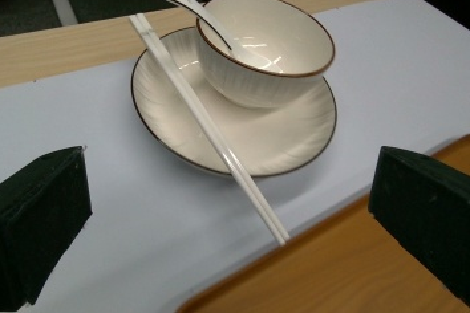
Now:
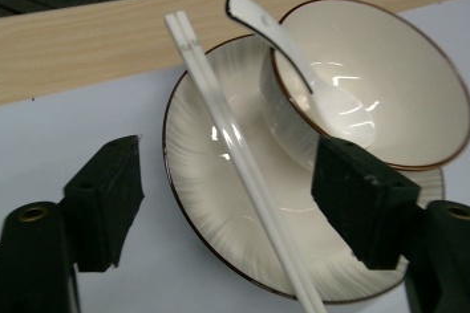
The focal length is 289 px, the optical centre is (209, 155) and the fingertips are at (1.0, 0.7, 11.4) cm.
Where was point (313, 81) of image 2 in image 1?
[233, 45]
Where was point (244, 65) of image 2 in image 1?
[190, 48]
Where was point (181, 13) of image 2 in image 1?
[140, 14]
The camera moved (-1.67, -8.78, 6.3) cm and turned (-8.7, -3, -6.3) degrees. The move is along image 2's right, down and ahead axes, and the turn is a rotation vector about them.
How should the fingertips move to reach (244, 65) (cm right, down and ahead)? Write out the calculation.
Match in image 1: (190, 48)
Lens distortion: small
Without the rotation = (190, 48) rotated by (8.7, 3, 6.3) degrees = (220, -6)
Shift in y = -6 − 65 = -71 px
Pixels from centre = -6 − 155 = -161 px
Depth = (focal length × move down − pixels from centre × move ahead) / shift = (289 × (-8.78) − (-161) × 6.3) / (-71) = (-2537.42 − (-1014.3)) / (-71) = -1523.12 / (-71) = 21.5 cm
Right of the camera = (x − centre x) × depth / focal length = (244 − 209) × 21.5 / 289 = 2.6 cm
Down from the camera = (y − centre y) × depth / focal length = (65 − 155) × 21.5 / 289 = -6.7 cm
From the fingertips = (right, down, depth) − fingertips = (2.6, -6.7, 21.5) − (1.0, 0.7, 11.4) = (1.6, -7.4, 10.1) cm
Is that point where the fingertips would close? no
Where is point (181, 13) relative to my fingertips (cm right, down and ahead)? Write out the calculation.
Match in image 1: (140, 14)
Lens distortion: small
Without the rotation = (140, 14) rotated by (8.7, 3, 6.3) degrees = (170, -50)
Shift in y = -50 − 13 = -63 px
Pixels from centre = -50 − 155 = -205 px
Depth = (focal length × move down − pixels from centre × move ahead) / shift = (289 × (-8.78) − (-205) × 6.3) / (-63) = (-2537.42 − (-1291.5)) / (-63) = -1245.92 / (-63) = 19.8 cm
Right of the camera = (x − centre x) × depth / focal length = (181 − 209) × 19.8 / 289 = -1.9 cm
Down from the camera = (y − centre y) × depth / focal length = (13 − 155) × 19.8 / 289 = -9.7 cm
From the fingertips = (right, down, depth) − fingertips = (-1.9, -9.7, 19.8) − (1.0, 0.7, 11.4) = (-2.9, -10.4, 8.4) cm
Is that point where the fingertips would close? no
